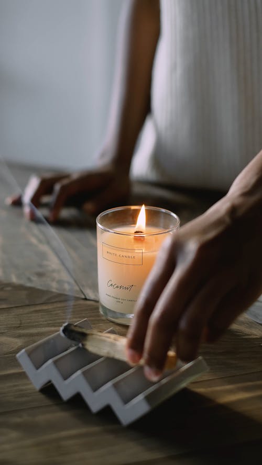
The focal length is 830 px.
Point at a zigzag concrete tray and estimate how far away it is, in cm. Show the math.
Position in the image: (101, 376)
Opposite edges: (18, 359), (175, 392)
Span in the image = √((175 - 18)² + (392 - 359)²) = 160 px
Physical span ≈ 12.4 cm
Depth = focal length × physical span / span in the image = 830 × 12.4 / 160 = 64.3 cm
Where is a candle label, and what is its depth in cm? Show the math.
Position in the image: (122, 254)
Opposite edges: (102, 250), (142, 259)
Span in the image = √((142 - 102)² + (259 - 250)²) = 41 px
Physical span ≈ 3.6 cm
Depth = focal length × physical span / span in the image = 830 × 3.6 / 41 = 72.9 cm
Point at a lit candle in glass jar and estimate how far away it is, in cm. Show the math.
Position in the image: (128, 254)
Opposite edges: (109, 318), (143, 205)
Span in the image = √((143 - 109)² + (318 - 205)²) = 118 px
Physical span ≈ 10.5 cm
Depth = focal length × physical span / span in the image = 830 × 10.5 / 118 = 73.9 cm
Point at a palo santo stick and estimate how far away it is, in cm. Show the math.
Position in the image: (107, 343)
Opposite edges: (61, 330), (175, 364)
Span in the image = √((175 - 61)² + (364 - 330)²) = 119 px
Physical span ≈ 9.4 cm
Depth = focal length × physical span / span in the image = 830 × 9.4 / 119 = 65.6 cm
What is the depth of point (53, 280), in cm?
85.4
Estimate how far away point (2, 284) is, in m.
0.844
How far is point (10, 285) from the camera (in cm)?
84.0
